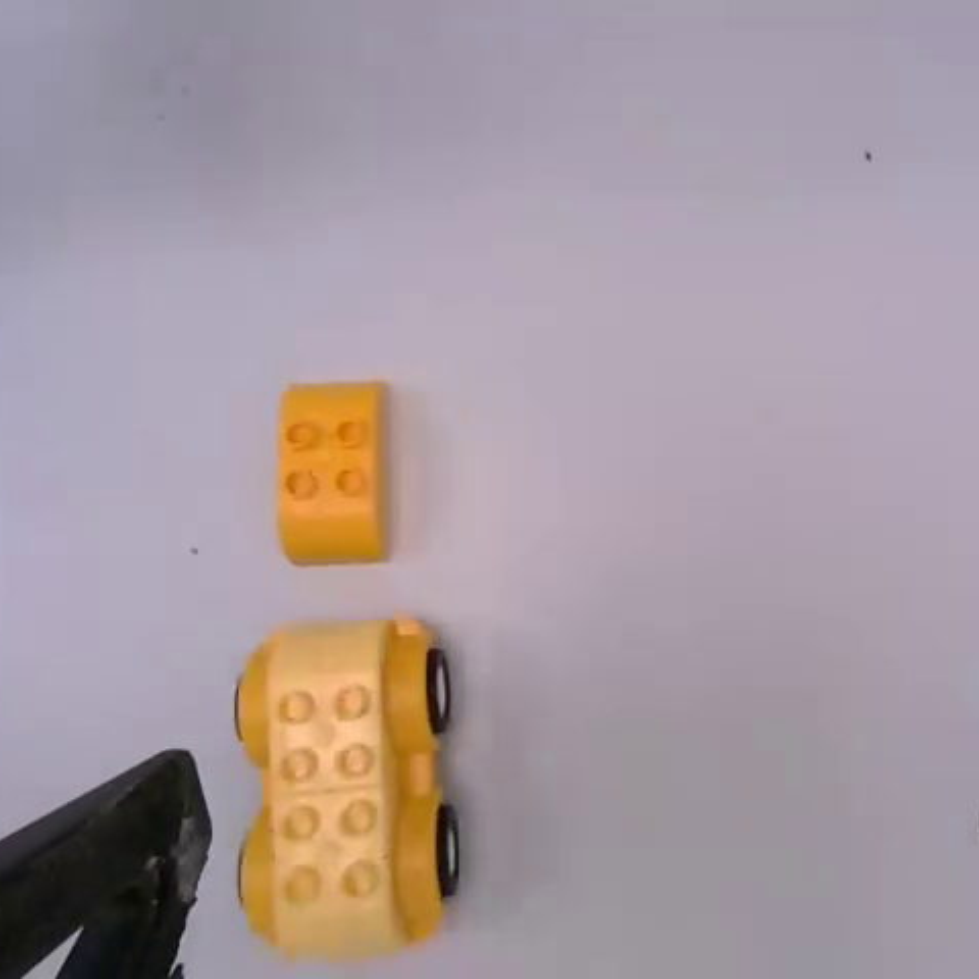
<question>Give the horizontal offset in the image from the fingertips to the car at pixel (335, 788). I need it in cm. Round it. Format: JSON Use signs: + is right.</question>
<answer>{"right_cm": -7}</answer>
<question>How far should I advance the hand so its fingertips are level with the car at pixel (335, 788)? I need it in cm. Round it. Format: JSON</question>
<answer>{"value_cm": 9}</answer>
